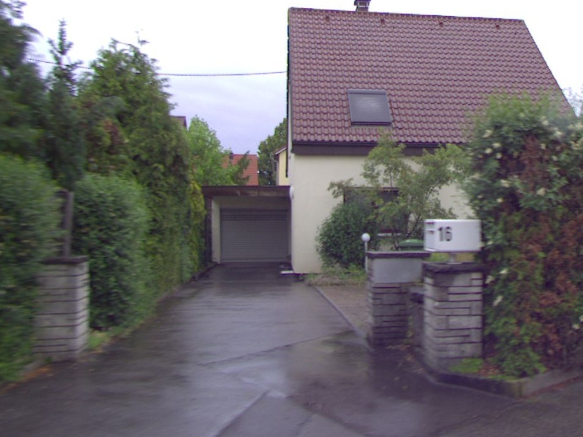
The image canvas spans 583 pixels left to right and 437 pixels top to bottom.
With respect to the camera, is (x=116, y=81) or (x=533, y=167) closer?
(x=533, y=167)

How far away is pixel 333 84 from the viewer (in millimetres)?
20188

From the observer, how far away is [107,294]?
8.89 m

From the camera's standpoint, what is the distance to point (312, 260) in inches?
727

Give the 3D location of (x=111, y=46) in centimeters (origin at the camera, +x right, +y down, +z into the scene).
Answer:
(-375, -351, 1431)

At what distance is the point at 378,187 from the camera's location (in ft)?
54.0

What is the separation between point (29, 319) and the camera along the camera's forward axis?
22.9ft

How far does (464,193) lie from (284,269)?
51.0ft

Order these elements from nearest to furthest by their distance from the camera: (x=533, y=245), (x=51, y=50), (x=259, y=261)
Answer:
1. (x=533, y=245)
2. (x=51, y=50)
3. (x=259, y=261)

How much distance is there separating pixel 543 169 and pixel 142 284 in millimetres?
7212

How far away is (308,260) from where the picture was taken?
18476mm

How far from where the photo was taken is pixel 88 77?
1200 cm

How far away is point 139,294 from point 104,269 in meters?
1.24

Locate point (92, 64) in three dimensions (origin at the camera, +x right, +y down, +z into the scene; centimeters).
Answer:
(-406, -309, 1410)

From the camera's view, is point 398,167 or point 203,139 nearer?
point 398,167

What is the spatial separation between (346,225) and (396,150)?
2.40 metres

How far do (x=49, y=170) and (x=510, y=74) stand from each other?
56.2 ft

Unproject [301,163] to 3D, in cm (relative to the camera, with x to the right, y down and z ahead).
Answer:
(32, -152, 1848)

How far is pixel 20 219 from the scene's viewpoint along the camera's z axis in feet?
21.0

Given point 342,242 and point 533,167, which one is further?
point 342,242

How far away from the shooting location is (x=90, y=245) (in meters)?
8.80

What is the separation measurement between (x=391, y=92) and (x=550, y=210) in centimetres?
1543

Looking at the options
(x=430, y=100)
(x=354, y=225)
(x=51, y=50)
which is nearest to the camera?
(x=51, y=50)
